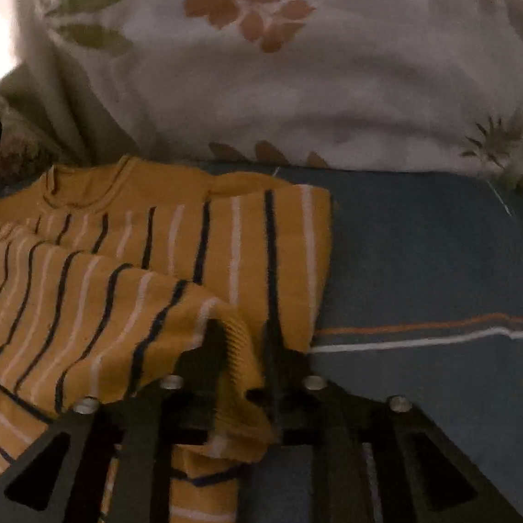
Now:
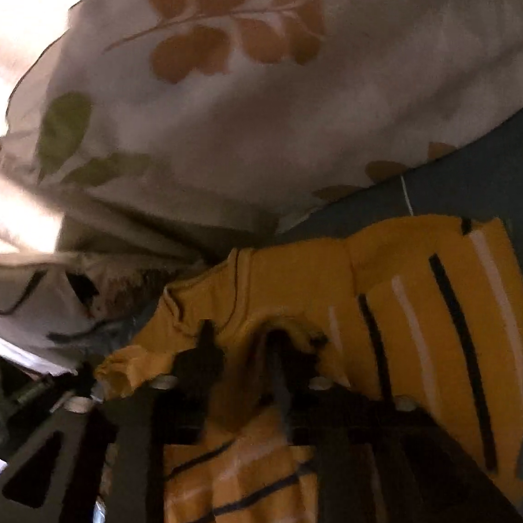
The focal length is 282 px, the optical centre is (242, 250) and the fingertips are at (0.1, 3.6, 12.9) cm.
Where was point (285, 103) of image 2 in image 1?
[237, 67]
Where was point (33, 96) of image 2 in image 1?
out of view
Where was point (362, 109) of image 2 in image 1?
[280, 100]
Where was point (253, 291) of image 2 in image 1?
[125, 187]
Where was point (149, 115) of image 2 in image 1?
[156, 23]
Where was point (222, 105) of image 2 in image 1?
[202, 45]
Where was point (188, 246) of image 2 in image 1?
[86, 144]
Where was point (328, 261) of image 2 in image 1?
[194, 183]
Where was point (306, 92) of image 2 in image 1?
[254, 69]
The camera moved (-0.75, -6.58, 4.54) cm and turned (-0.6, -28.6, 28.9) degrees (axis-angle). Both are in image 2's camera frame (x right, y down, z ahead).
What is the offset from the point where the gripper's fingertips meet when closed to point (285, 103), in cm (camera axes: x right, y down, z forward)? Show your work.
In image 1: (237, 67)
Lens distortion: too large to triangulate
Depth ≈ 12.8 cm
Right of the camera ≈ 2.2 cm
Down from the camera ≈ -7.5 cm
Offset = (right, down, depth) - fingertips = (2.2, -7.5, 12.8) - (0.1, 3.6, 12.9) = (2.1, -11.1, -0.1) cm
Is that point where the fingertips would close? no
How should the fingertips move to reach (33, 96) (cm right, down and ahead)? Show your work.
In image 1: out of view, so can't triangulate
Depth ≈ 13.0 cm
Right of the camera ≈ -14.2 cm
Down from the camera ≈ -10.5 cm
Offset = (right, down, depth) - fingertips = (-14.2, -10.5, 13.0) - (0.1, 3.6, 12.9) = (-14.3, -14.1, 0.1) cm
Is that point where the fingertips would close? no
